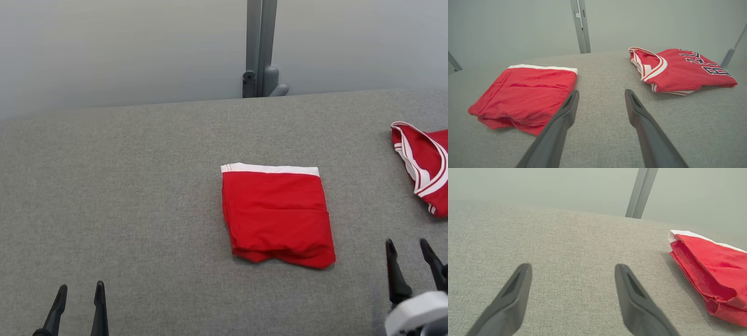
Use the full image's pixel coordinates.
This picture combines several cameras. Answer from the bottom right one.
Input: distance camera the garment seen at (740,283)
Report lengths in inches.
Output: 10
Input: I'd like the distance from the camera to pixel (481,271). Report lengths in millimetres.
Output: 239
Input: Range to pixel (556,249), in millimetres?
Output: 313
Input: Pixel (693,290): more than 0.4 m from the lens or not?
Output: No
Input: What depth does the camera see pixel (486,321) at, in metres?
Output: 0.07
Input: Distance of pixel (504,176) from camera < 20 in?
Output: No
